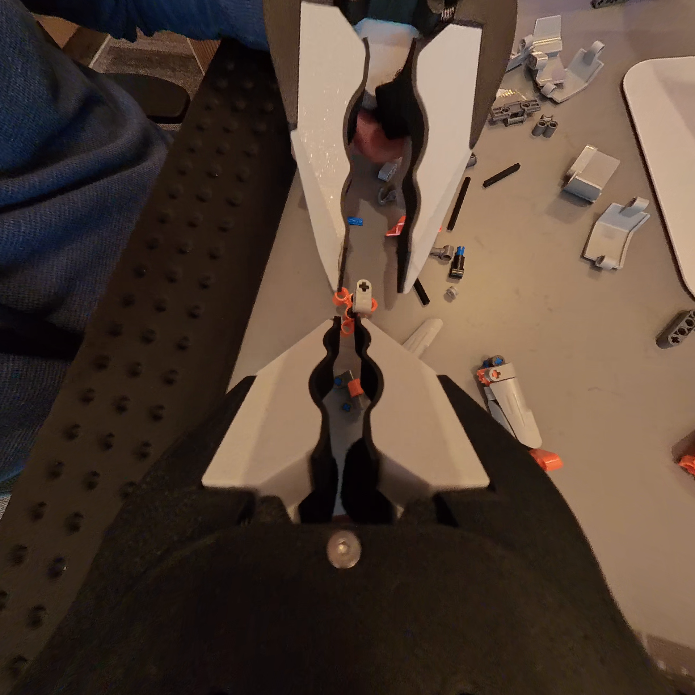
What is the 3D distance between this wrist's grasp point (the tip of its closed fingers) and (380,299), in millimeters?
60

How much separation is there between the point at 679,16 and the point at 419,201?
1.205 ft

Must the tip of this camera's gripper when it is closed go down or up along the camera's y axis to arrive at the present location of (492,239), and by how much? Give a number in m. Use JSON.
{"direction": "up", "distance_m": 0.063}

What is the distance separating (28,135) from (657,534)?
42.1cm

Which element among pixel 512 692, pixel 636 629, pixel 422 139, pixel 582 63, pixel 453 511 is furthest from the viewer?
pixel 582 63

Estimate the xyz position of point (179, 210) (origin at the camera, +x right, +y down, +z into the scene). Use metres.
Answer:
(-0.121, -0.098, 0.209)

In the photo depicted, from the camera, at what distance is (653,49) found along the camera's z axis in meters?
0.25

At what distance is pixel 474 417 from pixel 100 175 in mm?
286

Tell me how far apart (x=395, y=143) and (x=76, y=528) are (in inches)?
10.85

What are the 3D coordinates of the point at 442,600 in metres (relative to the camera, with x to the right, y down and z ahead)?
(0.014, 0.038, 0.044)

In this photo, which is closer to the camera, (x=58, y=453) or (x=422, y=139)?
(x=422, y=139)

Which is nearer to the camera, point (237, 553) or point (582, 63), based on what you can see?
point (237, 553)

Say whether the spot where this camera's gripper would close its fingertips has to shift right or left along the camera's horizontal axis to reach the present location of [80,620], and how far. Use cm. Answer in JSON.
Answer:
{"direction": "left", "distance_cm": 4.1}

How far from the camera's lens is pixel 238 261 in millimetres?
199

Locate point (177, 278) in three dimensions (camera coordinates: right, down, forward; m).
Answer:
(-0.114, -0.046, 0.195)

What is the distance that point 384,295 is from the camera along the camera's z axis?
20.5cm

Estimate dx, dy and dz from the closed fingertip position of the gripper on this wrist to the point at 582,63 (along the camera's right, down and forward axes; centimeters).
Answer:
(18.9, -21.4, 8.2)

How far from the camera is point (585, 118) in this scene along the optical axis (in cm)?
23.3

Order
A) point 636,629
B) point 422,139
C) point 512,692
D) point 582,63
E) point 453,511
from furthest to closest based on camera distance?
point 582,63
point 636,629
point 422,139
point 453,511
point 512,692

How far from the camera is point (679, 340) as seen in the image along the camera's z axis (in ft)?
0.57

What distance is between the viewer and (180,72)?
4.643ft

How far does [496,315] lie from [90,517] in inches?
10.54

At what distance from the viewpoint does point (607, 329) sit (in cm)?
18.8

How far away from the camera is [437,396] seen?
8.6 centimetres

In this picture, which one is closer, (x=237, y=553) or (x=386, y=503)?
(x=237, y=553)

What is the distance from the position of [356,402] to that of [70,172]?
237 mm

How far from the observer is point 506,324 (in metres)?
0.19
